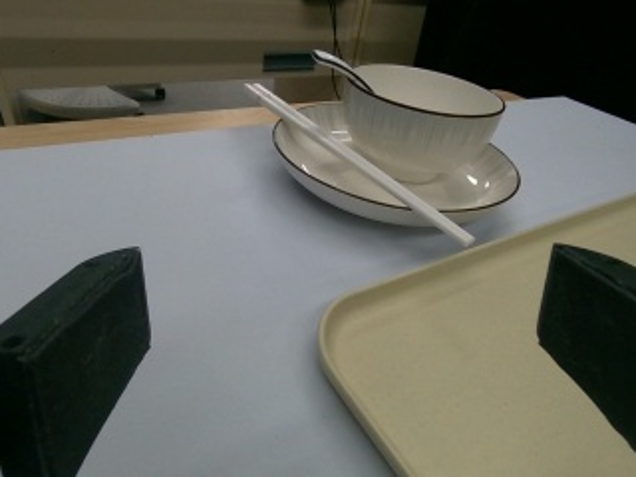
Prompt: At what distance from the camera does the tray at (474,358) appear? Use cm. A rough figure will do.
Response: Around 21 centimetres.

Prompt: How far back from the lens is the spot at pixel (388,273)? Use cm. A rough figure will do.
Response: Its depth is about 25 centimetres.

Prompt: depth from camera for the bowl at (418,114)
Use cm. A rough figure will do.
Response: I'd say 27 centimetres.

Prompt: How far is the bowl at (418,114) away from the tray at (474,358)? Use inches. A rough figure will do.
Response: That's roughly 6 inches.

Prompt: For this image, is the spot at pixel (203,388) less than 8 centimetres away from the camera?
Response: No.

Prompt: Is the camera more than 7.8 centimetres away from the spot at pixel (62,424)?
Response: No.

